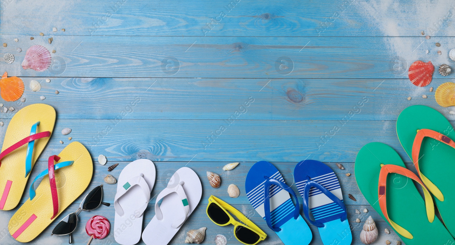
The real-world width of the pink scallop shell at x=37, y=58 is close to 0.061 m.
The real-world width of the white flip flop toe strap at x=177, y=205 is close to 0.073 m.
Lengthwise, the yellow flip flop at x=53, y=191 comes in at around 0.252 m.
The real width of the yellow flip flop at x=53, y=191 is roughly 0.093 m.
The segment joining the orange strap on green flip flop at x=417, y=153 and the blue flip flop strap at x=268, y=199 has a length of 0.335 m.
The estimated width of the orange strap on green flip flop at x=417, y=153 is 0.092 m.
